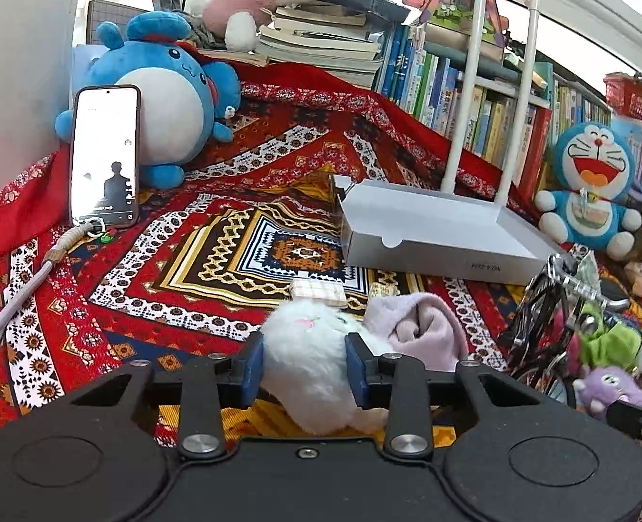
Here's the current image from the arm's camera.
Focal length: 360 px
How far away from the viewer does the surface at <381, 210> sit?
Its depth is about 490 mm.
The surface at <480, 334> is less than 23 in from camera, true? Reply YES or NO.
YES.
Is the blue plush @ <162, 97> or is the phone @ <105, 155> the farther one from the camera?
The blue plush, it's more distant.
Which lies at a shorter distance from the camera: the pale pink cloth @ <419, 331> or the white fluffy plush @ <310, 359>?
The white fluffy plush, by the look of it.
